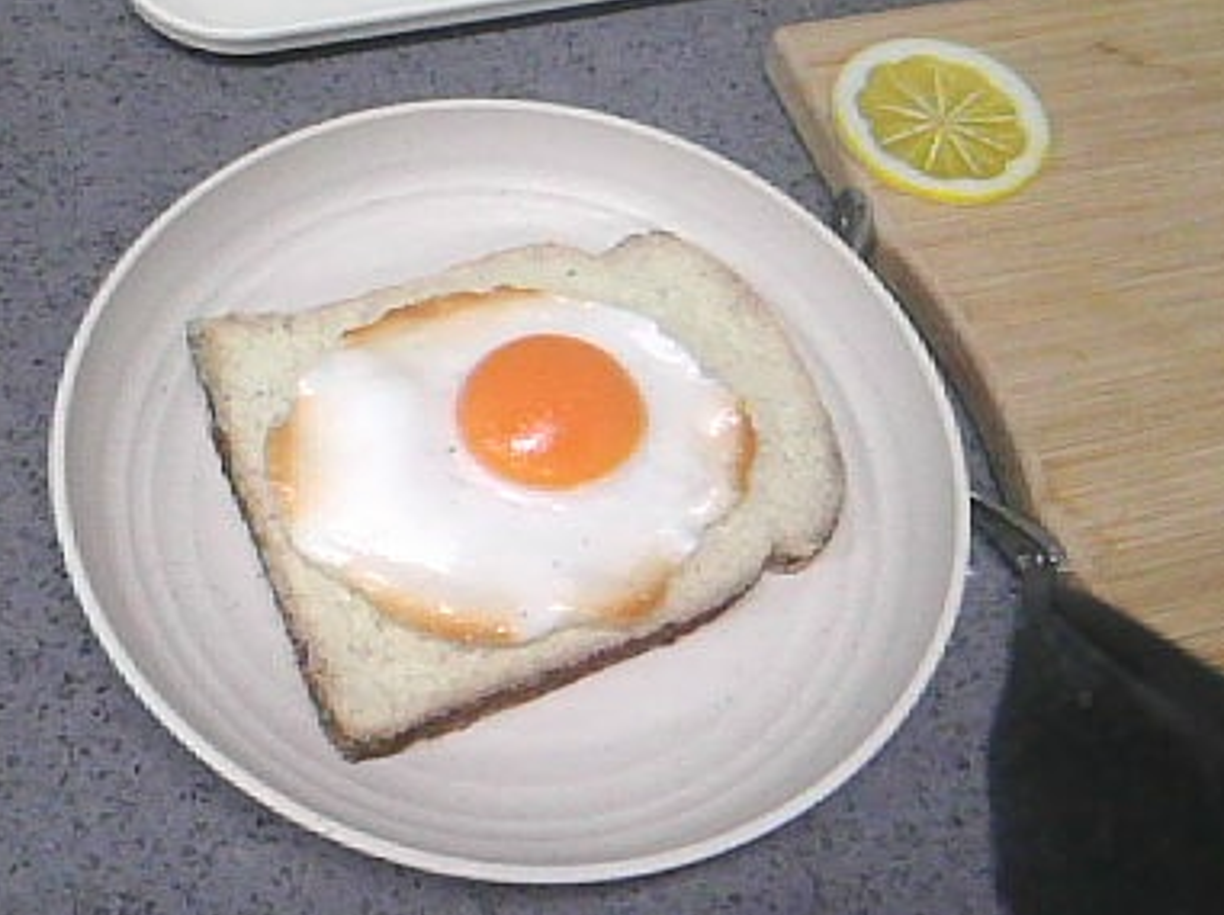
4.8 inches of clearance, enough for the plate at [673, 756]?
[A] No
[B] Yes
[A] No
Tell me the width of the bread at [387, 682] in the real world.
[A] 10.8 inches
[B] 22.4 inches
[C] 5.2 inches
[C] 5.2 inches
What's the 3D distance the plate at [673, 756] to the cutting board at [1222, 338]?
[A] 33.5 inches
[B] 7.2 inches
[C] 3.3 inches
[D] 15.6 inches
[B] 7.2 inches
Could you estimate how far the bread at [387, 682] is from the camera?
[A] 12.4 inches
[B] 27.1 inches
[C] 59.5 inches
[A] 12.4 inches
